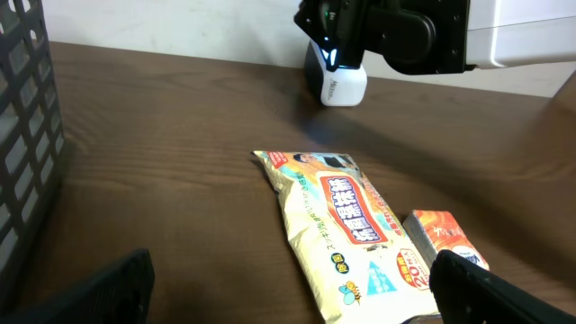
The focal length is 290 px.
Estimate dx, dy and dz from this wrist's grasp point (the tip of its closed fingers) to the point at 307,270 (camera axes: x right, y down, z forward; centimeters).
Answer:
(1.5, 5.4, 14.2)

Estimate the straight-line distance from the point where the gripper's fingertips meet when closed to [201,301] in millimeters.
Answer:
163

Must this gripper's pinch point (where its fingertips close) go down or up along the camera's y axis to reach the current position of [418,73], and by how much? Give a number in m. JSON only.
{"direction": "up", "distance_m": 0.110}

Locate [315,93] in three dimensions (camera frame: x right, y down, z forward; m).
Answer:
(0.046, -0.125, 0.523)

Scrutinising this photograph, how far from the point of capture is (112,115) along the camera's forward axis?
1.203 ft

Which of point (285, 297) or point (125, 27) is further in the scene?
point (125, 27)

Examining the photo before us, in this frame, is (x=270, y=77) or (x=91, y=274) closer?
(x=91, y=274)

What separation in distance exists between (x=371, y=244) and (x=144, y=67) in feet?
1.46

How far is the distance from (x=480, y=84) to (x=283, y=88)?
578mm

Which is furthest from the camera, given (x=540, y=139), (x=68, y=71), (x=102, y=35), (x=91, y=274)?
(x=540, y=139)

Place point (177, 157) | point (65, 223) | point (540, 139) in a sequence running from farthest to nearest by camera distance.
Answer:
point (540, 139), point (177, 157), point (65, 223)

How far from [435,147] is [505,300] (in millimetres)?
474

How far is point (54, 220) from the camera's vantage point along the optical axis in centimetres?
24.5

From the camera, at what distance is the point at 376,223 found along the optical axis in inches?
11.16

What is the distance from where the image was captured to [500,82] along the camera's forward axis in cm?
77.6

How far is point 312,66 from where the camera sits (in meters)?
0.52

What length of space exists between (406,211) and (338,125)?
179mm

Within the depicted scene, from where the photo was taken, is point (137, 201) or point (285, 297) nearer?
point (285, 297)

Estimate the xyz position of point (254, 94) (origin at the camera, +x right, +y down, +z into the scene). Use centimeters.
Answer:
(-5.9, -11.4, 48.9)

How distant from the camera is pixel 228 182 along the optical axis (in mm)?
325

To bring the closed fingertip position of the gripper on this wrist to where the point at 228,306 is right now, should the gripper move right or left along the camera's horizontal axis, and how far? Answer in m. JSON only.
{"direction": "left", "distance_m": 0.047}

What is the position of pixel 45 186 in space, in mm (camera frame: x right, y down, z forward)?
(-192, 19, 227)

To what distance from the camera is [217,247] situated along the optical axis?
10.30 inches

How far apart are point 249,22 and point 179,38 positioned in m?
0.13

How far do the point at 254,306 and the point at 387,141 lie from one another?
13.25 inches

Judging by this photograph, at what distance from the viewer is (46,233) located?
236mm

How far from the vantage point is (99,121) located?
13.92 inches
